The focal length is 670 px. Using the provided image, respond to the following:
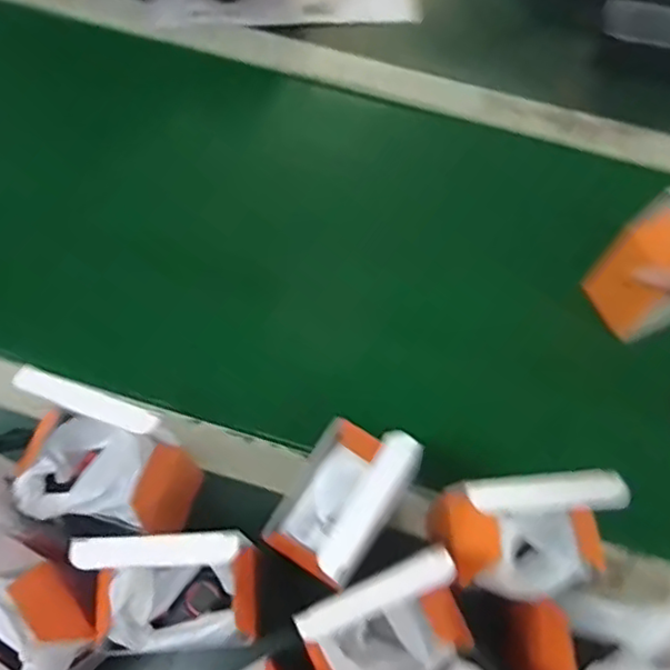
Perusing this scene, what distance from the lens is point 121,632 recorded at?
1.351 feet

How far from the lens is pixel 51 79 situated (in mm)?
805

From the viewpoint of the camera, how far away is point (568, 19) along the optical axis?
772mm

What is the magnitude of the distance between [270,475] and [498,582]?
0.721ft

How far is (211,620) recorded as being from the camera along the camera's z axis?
1.390 ft

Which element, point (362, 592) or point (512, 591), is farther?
point (512, 591)

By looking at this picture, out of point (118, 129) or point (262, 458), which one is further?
point (118, 129)

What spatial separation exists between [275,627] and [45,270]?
2.055 feet

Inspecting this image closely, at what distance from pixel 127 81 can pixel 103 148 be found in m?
0.092

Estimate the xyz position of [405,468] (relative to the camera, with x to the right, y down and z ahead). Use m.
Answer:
(0.042, 0.080, 0.400)

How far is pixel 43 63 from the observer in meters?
0.789

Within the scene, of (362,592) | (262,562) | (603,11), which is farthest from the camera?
(603,11)

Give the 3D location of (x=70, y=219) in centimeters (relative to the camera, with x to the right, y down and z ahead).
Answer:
(-35.8, -15.6, 91.8)

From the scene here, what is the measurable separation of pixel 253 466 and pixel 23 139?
530mm

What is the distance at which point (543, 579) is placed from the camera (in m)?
0.432

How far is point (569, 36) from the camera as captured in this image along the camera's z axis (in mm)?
773

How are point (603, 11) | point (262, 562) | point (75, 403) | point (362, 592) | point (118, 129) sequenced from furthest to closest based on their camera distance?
point (118, 129) → point (603, 11) → point (262, 562) → point (75, 403) → point (362, 592)

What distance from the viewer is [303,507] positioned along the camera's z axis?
431mm

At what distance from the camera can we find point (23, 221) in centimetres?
88.2

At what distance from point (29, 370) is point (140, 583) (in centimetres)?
14.9

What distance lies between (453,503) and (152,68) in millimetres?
678

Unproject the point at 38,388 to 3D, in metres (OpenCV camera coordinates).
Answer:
(-0.183, 0.033, 0.417)

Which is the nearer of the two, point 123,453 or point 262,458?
point 123,453
